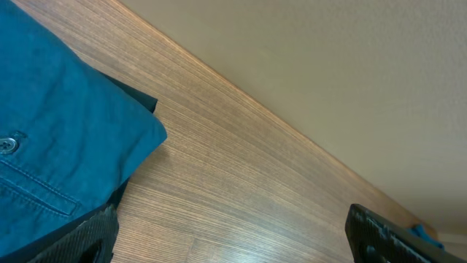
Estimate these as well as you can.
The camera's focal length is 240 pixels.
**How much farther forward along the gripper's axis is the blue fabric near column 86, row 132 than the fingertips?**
12.9 cm

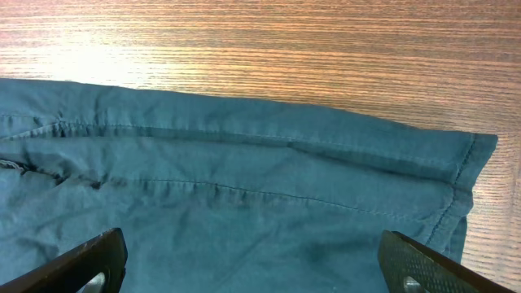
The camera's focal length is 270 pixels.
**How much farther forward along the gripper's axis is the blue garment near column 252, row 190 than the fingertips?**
8.0 cm

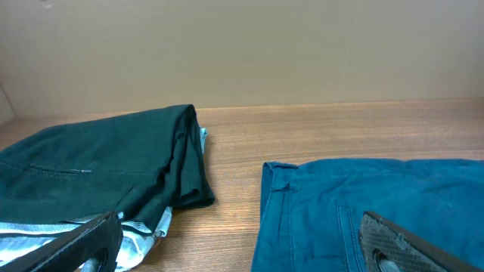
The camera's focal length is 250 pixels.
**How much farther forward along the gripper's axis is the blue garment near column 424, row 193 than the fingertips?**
18.7 cm

